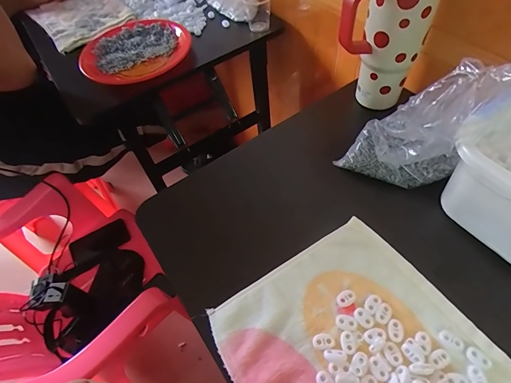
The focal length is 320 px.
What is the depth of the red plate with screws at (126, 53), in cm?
68.6
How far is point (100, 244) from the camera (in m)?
0.94
